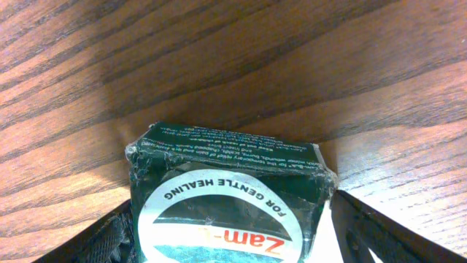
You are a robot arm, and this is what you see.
quick one: wrist camera frame, up or down for the fingers to point at the green packet near column 232, row 189
(a) up (b) down
Answer: a
